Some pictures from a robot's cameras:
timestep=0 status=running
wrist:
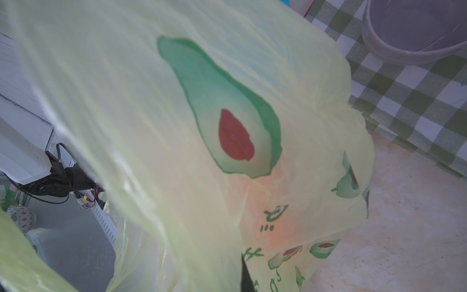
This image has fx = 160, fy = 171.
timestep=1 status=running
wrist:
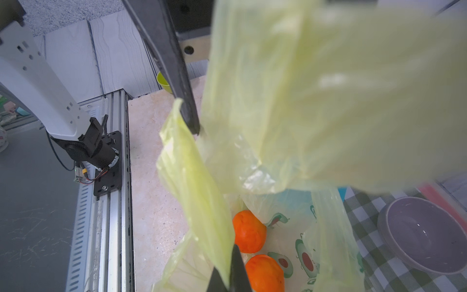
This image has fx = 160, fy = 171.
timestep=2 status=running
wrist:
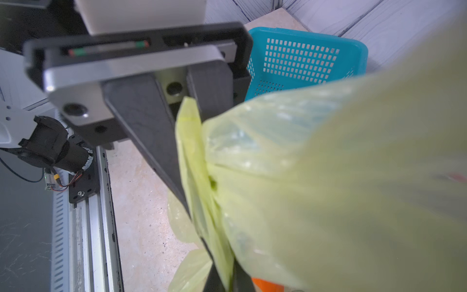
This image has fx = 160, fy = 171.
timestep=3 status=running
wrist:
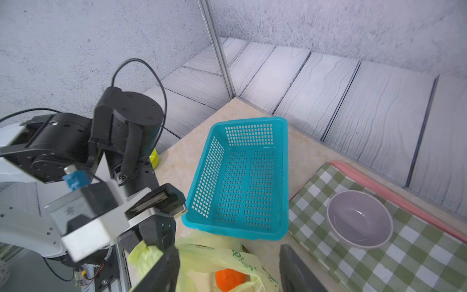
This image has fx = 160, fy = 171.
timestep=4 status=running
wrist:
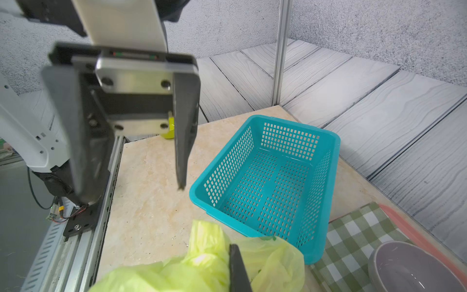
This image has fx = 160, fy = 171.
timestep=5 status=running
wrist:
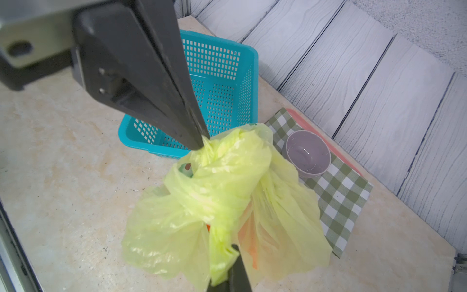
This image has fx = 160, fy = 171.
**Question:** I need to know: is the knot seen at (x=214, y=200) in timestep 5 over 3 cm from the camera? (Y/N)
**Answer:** Y

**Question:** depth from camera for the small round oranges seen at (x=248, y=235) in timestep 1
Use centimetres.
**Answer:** The distance from the camera to the small round oranges seen at (x=248, y=235) in timestep 1 is 29.8 cm.

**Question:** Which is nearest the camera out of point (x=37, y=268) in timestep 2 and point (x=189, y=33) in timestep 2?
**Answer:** Depth-wise, of point (x=37, y=268) in timestep 2 and point (x=189, y=33) in timestep 2, the nearer is point (x=189, y=33) in timestep 2.

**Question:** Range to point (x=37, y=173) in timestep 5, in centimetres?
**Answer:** Relative to the camera, point (x=37, y=173) in timestep 5 sits at a depth of 33.9 cm.

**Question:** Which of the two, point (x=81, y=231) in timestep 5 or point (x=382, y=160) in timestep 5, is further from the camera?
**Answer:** Comparing point (x=382, y=160) in timestep 5 and point (x=81, y=231) in timestep 5, the more distant object is point (x=382, y=160) in timestep 5.

